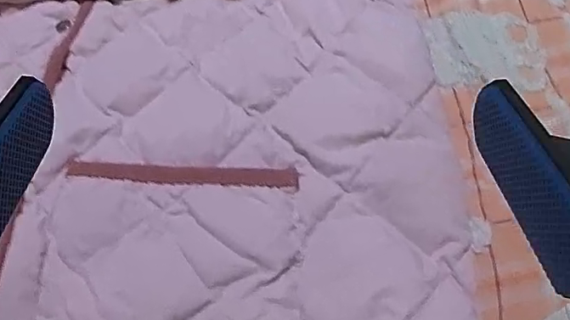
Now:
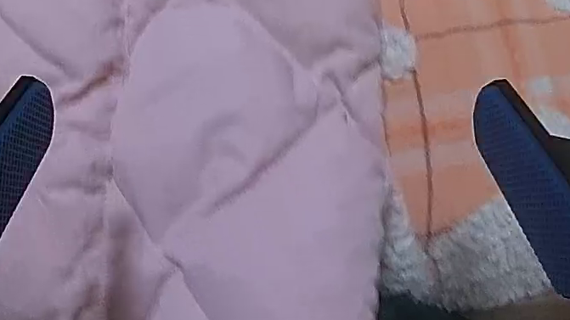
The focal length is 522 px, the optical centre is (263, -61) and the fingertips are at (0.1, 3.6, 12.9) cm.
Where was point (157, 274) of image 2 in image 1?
out of view
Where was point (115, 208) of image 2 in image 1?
out of view
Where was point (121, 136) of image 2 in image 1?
[308, 306]
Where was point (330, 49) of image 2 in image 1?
[443, 242]
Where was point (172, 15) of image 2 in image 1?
[332, 223]
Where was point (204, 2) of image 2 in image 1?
[355, 213]
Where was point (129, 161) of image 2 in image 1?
out of view
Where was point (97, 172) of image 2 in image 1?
out of view
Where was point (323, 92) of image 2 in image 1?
[440, 269]
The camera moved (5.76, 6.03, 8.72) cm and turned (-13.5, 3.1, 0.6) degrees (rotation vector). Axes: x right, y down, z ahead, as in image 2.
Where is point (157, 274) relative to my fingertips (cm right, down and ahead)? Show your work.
Same point in image 1: out of view, so can't triangulate
Depth ≈ 12.5 cm
Right of the camera ≈ -3.1 cm
Down from the camera ≈ 9.6 cm
From the fingertips = (right, down, depth) − fingertips = (-3.1, 9.6, 12.5) − (0.1, 3.6, 12.9) = (-3.2, 6.0, -0.4) cm
Would the fingertips close on that exact spot? no
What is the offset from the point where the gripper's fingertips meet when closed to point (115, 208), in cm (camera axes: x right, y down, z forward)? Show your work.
Same point in image 1: out of view, so can't triangulate
Depth ≈ 14.3 cm
Right of the camera ≈ -4.6 cm
Down from the camera ≈ 8.4 cm
From the fingertips = (right, down, depth) − fingertips = (-4.6, 8.4, 14.3) − (0.1, 3.6, 12.9) = (-4.7, 4.8, 1.4) cm
Would the fingertips close on that exact spot? no
